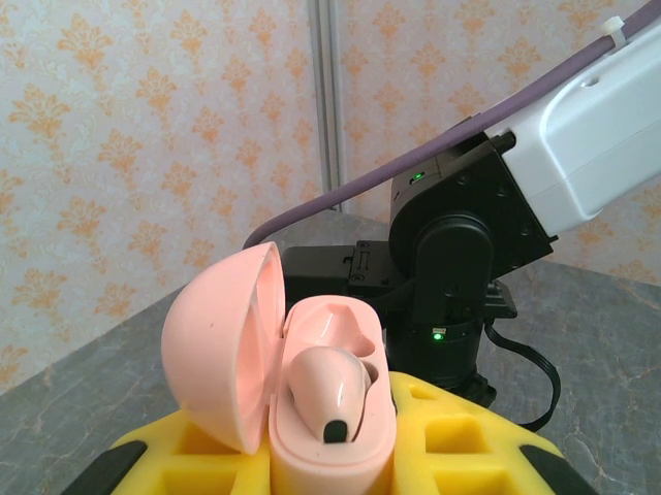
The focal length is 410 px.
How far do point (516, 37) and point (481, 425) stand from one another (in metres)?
0.659

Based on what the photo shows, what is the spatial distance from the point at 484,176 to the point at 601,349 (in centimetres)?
40.7

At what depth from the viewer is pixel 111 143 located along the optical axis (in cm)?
50.1

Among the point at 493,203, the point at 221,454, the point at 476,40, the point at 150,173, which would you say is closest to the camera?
the point at 221,454

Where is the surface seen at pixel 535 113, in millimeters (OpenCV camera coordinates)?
(87, -56, 167)

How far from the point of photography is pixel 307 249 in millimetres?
250

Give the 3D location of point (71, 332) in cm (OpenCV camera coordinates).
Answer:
(-32.3, 10.7, 51.3)

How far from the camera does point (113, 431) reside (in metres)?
0.408

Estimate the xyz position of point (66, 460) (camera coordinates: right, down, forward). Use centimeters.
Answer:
(-24.7, 20.2, 38.3)

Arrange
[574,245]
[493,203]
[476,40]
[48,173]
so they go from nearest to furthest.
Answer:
[493,203] → [48,173] → [476,40] → [574,245]

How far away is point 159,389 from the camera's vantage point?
453mm

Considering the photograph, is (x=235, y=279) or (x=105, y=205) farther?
(x=105, y=205)

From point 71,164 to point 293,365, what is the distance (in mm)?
512

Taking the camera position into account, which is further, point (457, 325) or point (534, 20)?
point (534, 20)

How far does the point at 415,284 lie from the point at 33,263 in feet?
1.527

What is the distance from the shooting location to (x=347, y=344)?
86 mm

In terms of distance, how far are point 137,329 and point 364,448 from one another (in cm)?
56.2

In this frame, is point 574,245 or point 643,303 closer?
point 643,303

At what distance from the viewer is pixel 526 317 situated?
0.515m

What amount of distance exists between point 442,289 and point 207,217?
0.525m

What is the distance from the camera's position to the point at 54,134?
1.473ft

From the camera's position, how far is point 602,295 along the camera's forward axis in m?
0.540

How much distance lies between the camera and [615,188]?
0.166 m
